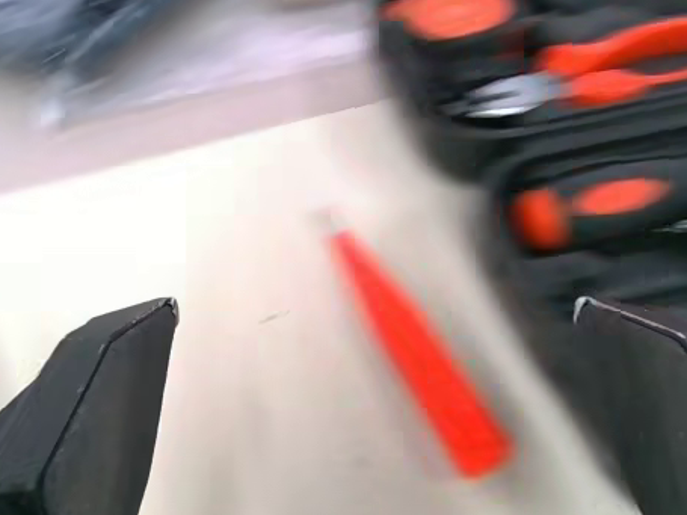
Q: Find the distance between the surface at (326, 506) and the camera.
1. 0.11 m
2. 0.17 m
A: 2
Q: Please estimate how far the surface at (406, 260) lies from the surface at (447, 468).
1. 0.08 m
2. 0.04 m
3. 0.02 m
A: 1
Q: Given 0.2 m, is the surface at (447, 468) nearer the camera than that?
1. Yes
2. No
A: 1
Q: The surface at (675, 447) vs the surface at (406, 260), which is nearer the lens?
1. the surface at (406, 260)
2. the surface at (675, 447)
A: 2
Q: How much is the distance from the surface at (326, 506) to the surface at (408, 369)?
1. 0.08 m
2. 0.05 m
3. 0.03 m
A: 2
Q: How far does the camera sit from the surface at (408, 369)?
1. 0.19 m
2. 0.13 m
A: 1
